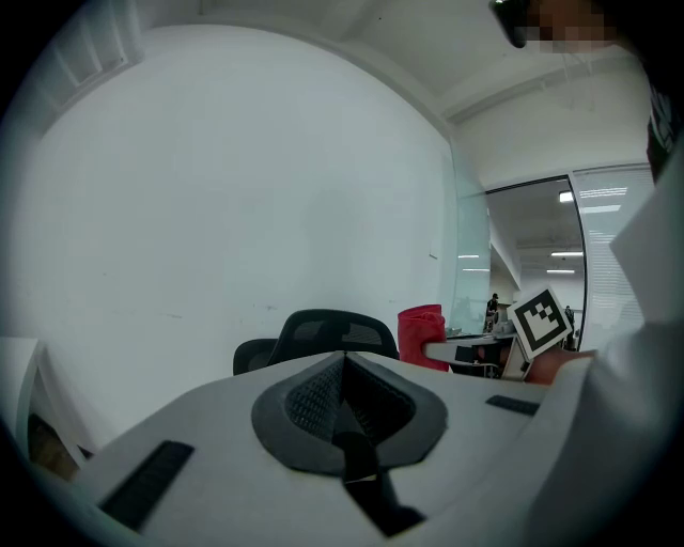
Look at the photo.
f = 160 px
At what distance from the camera does the chair seen at 335,325 appear (centimetres)? -> 43.0 centimeters.
Give me the range from the camera to the surface at 268,185. Give it in centimetres. -> 44.8 centimeters.
What is the depth value of the surface at 388,303 (centimetres)? -> 67.4 centimeters.
